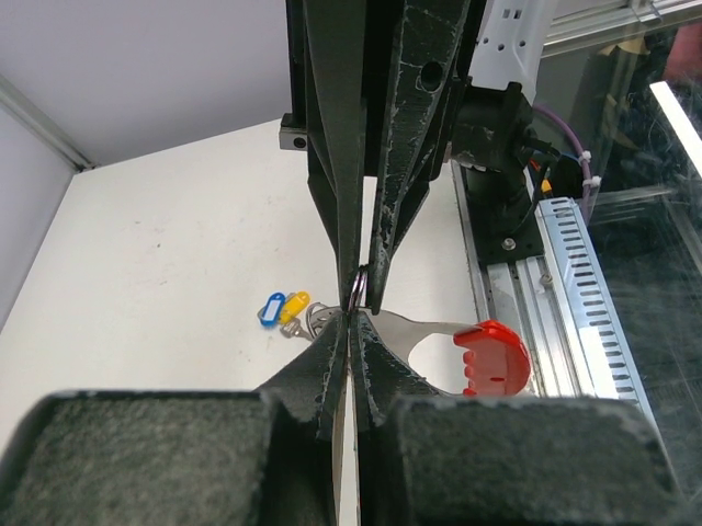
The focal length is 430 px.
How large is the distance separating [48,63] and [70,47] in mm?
57

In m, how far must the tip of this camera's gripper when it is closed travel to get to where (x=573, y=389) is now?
0.321

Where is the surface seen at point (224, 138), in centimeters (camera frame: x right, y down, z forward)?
(-21.7, -22.0, 73.2)

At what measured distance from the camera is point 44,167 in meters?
0.794

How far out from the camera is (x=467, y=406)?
3.4 centimetres

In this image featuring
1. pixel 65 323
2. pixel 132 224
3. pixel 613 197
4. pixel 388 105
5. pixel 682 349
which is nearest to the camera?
pixel 388 105

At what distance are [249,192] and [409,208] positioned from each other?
500 millimetres

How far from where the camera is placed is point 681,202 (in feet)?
1.446

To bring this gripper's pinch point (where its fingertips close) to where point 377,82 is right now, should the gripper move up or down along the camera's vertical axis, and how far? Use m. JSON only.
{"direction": "up", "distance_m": 0.081}

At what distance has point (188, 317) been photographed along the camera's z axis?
0.557m

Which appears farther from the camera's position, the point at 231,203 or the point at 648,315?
the point at 231,203

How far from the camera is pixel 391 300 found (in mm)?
482

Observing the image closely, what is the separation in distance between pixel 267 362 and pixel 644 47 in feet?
2.083

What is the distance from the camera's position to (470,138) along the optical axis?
40.5 cm

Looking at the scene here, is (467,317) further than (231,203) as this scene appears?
No

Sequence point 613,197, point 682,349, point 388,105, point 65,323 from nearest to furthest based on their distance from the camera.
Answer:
point 388,105 < point 682,349 < point 613,197 < point 65,323

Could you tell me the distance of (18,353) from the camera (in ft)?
2.028

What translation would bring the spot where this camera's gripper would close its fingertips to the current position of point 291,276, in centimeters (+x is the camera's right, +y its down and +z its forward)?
(-7.6, -0.6, 39.1)

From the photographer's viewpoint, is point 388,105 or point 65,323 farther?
point 65,323

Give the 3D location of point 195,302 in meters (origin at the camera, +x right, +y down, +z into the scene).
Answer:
(-0.205, 0.047, 0.565)

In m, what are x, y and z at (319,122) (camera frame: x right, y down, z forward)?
(-0.013, -0.059, 0.173)

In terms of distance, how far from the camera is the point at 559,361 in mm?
399

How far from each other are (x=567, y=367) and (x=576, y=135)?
299 millimetres

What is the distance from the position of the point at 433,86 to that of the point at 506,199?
368 mm

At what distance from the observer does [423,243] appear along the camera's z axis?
1.664 ft

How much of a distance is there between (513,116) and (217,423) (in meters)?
0.413

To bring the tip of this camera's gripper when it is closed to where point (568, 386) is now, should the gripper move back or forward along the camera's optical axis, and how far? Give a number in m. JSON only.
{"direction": "forward", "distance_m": 0.237}
